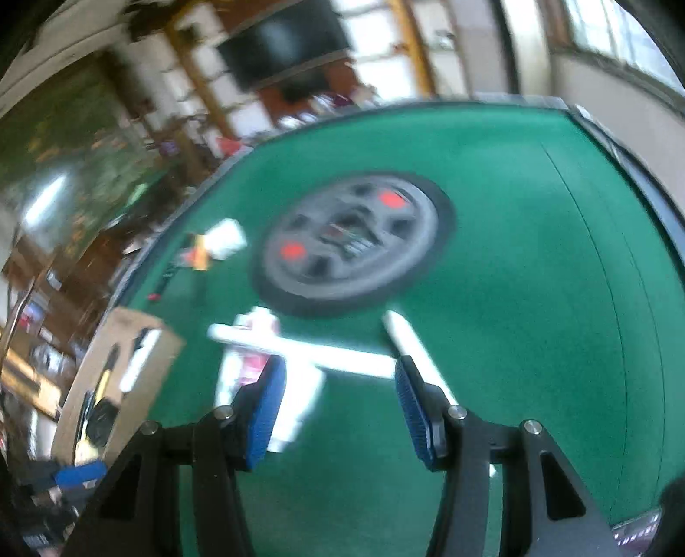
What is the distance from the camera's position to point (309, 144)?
1.713 feet

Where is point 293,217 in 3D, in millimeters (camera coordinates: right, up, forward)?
(-62, 78, 330)

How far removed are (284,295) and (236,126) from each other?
297.8 cm

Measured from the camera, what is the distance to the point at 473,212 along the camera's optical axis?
233 mm

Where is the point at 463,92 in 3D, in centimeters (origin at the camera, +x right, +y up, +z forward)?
(94.0, 146.9, 156.0)

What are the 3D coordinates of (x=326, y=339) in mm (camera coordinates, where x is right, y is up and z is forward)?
(-12, -46, 197)

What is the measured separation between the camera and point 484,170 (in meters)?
0.270

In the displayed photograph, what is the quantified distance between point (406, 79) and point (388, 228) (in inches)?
87.23

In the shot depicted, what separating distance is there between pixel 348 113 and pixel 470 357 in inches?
24.60

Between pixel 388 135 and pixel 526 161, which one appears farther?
pixel 388 135

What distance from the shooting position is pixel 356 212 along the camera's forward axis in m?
0.288

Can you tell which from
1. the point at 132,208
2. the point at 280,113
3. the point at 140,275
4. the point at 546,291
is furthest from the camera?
the point at 280,113

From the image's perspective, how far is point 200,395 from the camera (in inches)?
7.84

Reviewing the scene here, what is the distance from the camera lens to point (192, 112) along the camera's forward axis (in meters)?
2.241

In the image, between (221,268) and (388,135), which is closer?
(221,268)

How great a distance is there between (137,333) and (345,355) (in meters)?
0.318

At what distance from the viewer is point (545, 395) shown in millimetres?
114

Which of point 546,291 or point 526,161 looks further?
point 526,161

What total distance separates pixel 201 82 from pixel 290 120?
3.704ft

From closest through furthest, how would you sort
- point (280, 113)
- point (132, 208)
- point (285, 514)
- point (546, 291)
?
point (285, 514) < point (546, 291) < point (132, 208) < point (280, 113)

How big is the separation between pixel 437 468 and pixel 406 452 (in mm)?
84

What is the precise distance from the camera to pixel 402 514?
0.334 feet

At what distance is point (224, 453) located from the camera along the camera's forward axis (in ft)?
0.176
